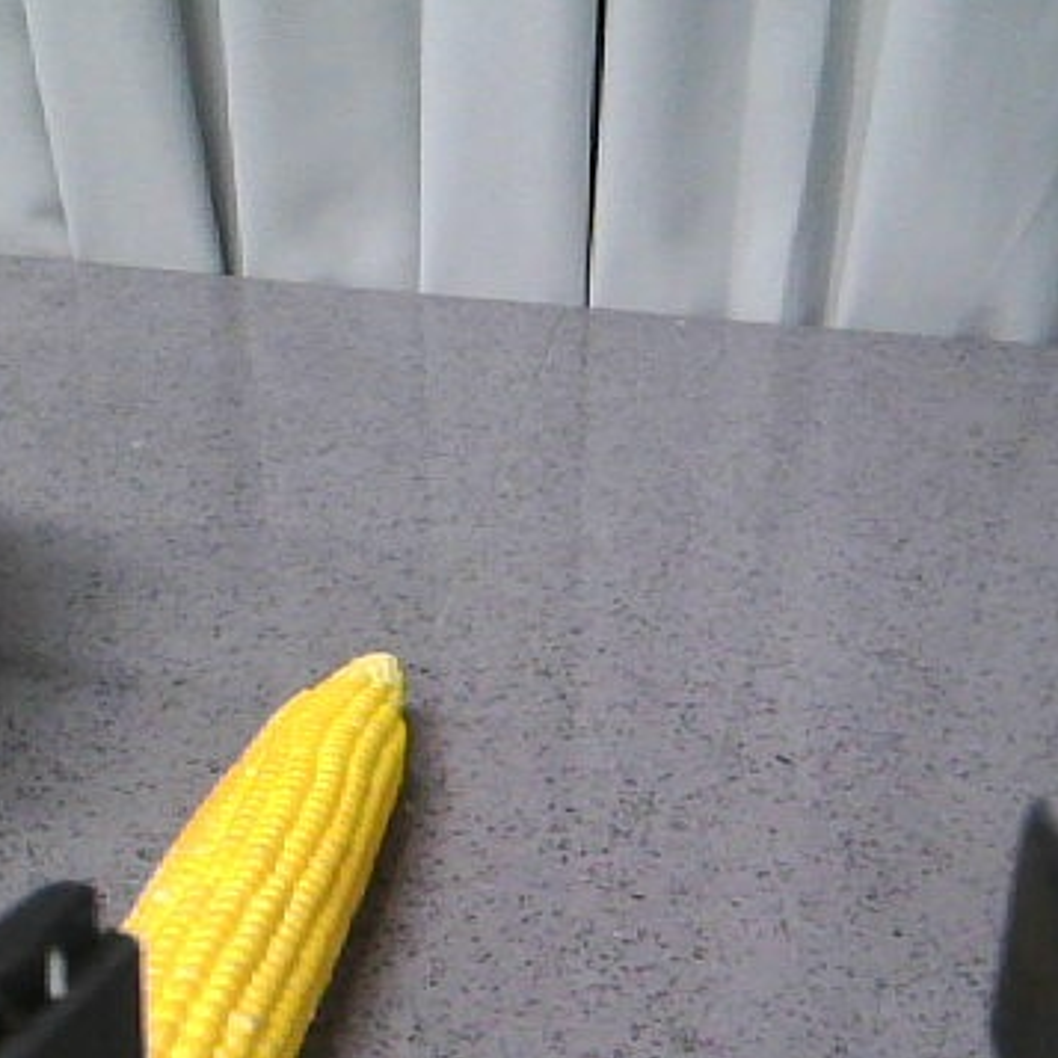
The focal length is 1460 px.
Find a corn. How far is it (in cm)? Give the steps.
Pixel: (241, 914)
Edge pixels: (149, 881), (333, 956)
Size in the image = sqrt((333 - 149)^2 + (956 - 881)^2) = 199 px
Actual size: about 4.7 cm
Distance from the camera = focal length * actual size / size in the image = 1460 * 4.7 / 199 = 34.5 cm
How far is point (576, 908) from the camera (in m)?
0.401
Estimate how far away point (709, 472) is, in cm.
61.7
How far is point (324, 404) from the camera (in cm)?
66.2
